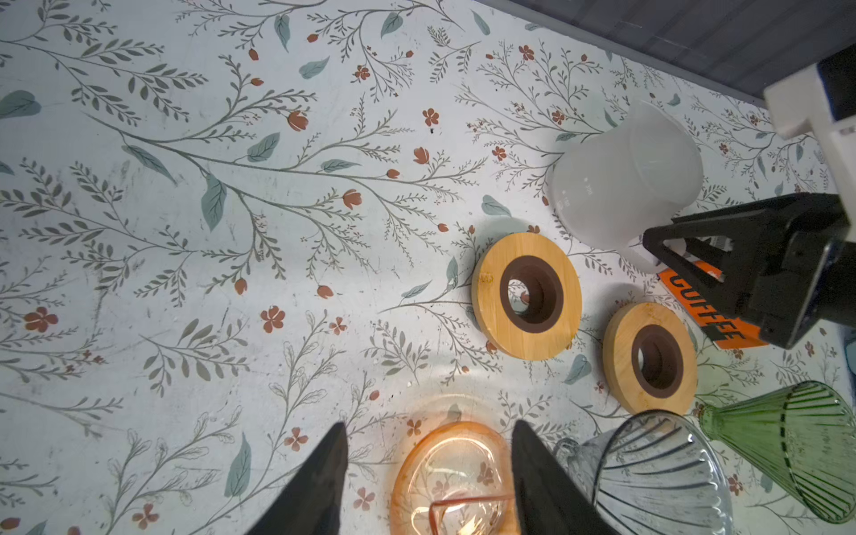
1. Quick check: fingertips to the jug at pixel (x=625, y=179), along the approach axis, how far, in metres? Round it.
Approximately 0.18 metres.
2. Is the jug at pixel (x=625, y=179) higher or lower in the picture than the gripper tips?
In the picture, the jug at pixel (x=625, y=179) appears higher than the gripper tips.
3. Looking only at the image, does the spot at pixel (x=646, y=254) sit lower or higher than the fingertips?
The spot at pixel (x=646, y=254) is higher in the image.
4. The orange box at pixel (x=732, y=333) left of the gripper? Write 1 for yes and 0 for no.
0
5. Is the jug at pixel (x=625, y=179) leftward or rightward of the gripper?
Right, judging by the image.
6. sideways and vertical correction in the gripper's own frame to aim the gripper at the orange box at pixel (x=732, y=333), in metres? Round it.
It's 0.32 metres to the right and 0.11 metres down.
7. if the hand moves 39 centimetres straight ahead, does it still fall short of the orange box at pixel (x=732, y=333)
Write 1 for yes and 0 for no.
0
